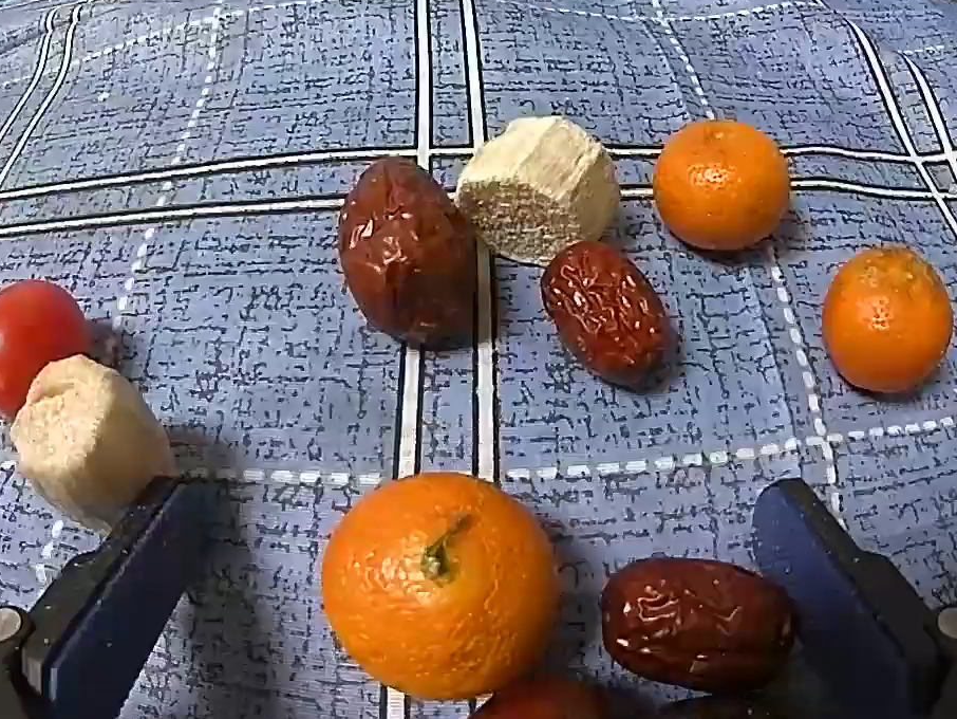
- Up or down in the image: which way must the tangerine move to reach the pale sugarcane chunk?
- up
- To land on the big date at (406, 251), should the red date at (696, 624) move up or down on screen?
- up
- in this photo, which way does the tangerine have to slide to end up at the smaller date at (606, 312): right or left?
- right
